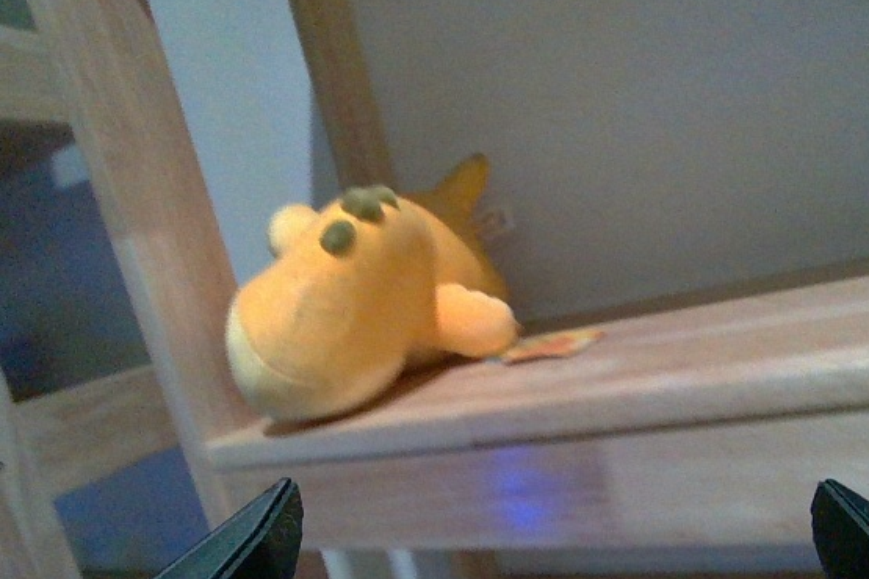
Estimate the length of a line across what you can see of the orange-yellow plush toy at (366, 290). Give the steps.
Physical size: about 11.6 cm
Edges: (341, 195), (391, 386)
Size in the image = sqrt((391 - 341)^2 + (386 - 195)^2) = 197 px
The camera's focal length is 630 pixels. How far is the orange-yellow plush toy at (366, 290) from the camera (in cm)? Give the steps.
Depth = focal length * physical size / size in the image = 630 * 11.6 / 197 = 37.1 cm
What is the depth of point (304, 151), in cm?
64.8
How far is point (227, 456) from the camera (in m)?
0.383
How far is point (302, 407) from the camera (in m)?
0.349
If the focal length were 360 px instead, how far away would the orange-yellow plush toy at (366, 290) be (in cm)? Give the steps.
Depth = focal length * physical size / size in the image = 360 * 11.6 / 197 = 21.2 cm
